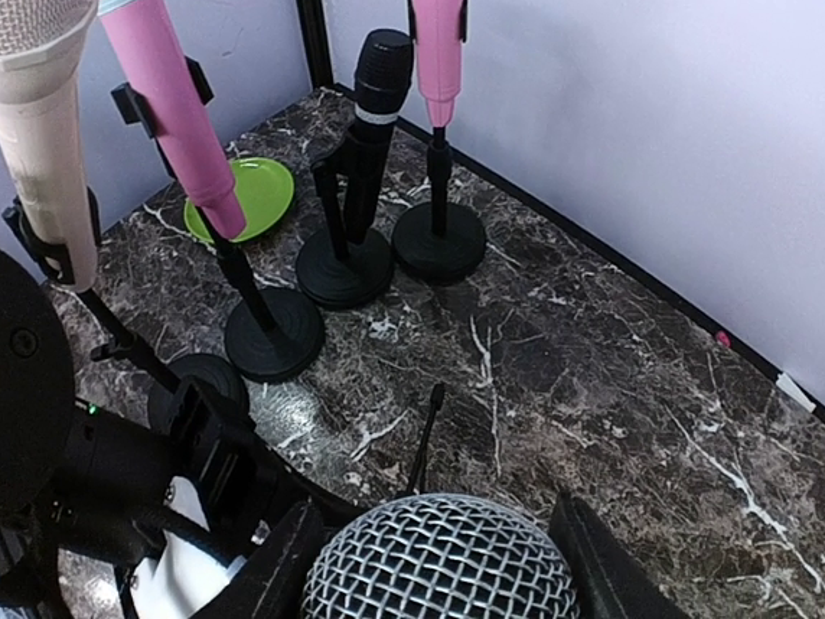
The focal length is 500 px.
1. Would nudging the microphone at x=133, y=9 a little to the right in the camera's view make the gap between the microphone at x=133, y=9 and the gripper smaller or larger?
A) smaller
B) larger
A
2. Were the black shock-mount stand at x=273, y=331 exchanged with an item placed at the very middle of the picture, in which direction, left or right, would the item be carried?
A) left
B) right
A
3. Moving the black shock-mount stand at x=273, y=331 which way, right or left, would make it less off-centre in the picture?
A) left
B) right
B
